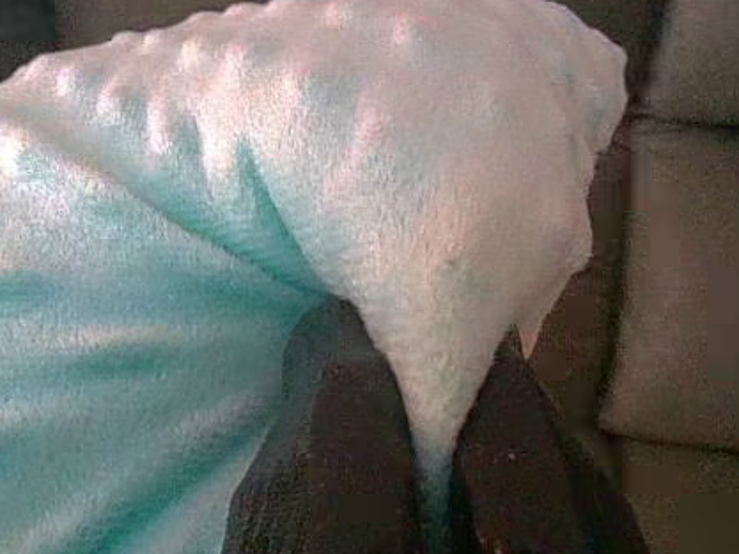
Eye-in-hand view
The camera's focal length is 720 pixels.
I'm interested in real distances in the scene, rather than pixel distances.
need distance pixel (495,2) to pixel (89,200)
About 4 in.
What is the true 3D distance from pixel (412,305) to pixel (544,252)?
About 1 in.
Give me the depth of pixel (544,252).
About 4 in.
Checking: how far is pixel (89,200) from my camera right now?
About 4 in.
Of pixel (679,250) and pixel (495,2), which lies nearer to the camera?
Pixel (495,2).
